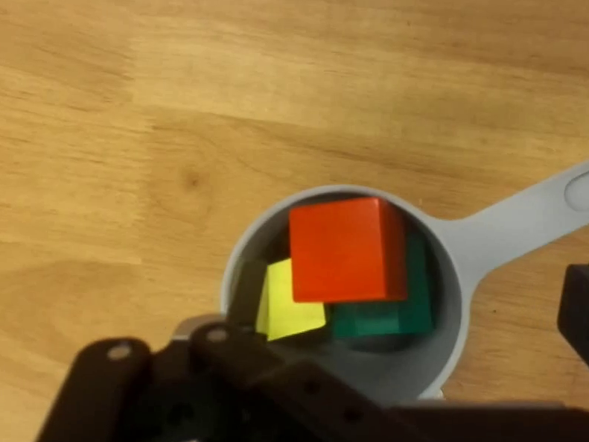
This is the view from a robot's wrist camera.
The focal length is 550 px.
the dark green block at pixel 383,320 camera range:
169 millimeters
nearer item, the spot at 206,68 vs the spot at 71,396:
The spot at 71,396
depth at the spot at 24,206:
276 millimeters
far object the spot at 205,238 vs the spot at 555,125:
The spot at 205,238
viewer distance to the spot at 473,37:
227 millimeters
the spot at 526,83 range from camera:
224 millimeters
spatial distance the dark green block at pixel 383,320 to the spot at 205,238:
116 millimeters
